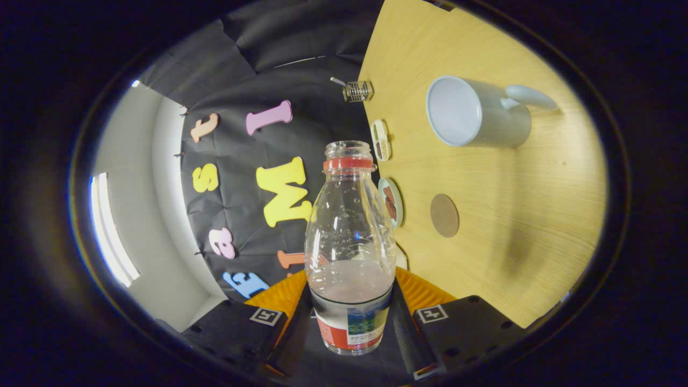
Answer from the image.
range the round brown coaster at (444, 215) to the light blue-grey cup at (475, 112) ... 280 millimeters
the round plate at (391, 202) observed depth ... 565 millimeters
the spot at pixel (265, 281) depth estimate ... 947 millimeters
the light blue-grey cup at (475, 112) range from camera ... 84 millimeters
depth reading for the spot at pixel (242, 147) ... 812 millimeters
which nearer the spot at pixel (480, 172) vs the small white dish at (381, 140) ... the spot at pixel (480, 172)
